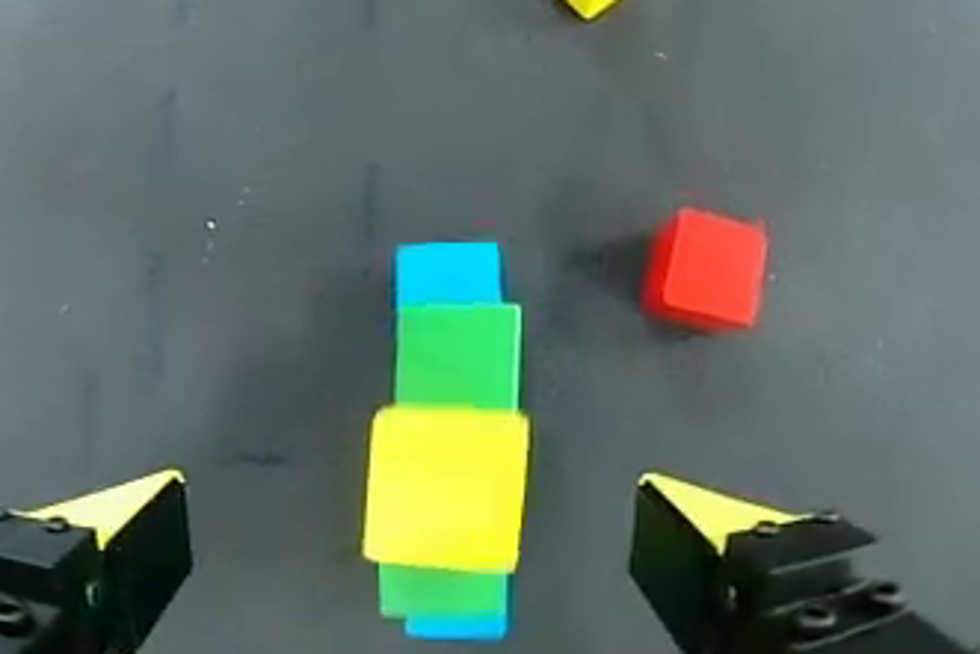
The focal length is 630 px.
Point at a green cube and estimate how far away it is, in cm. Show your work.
Location: (460, 353)
Opposite edges: (398, 358), (519, 358)
Span in the image = 519 - 398 = 121 px
Physical span ≈ 2.9 cm
Distance = focal length * physical span / span in the image = 630 * 2.9 / 121 = 15.1 cm
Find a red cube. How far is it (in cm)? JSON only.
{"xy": [706, 279], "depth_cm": 17.2}
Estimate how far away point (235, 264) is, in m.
0.224
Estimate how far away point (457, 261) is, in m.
0.183
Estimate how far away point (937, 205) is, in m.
0.188
